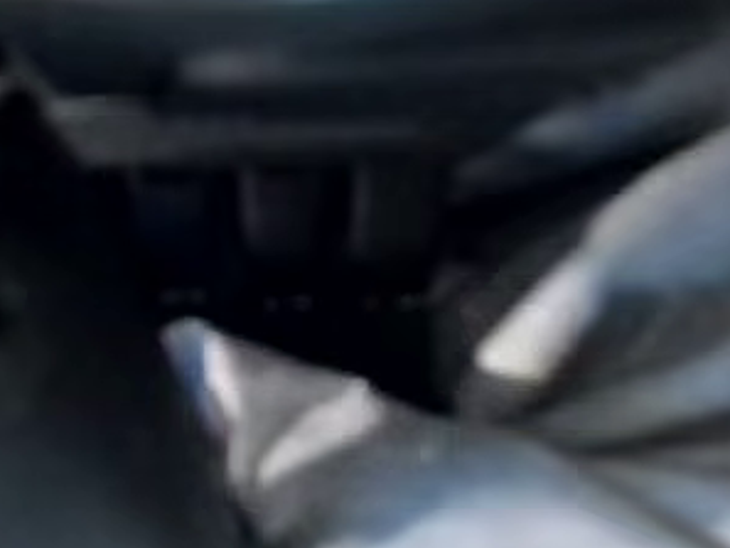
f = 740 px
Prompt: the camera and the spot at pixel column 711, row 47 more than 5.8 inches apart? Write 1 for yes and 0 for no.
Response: 0

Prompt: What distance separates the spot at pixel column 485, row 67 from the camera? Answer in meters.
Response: Roughly 0.065 meters

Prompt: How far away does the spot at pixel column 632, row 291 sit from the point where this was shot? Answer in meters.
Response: Roughly 0.088 meters

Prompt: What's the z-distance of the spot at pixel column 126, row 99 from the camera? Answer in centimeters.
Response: Roughly 6.5 centimeters

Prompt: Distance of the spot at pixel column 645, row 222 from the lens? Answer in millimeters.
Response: Roughly 86 millimeters

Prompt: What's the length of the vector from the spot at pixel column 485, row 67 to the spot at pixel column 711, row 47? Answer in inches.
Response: Roughly 0.8 inches

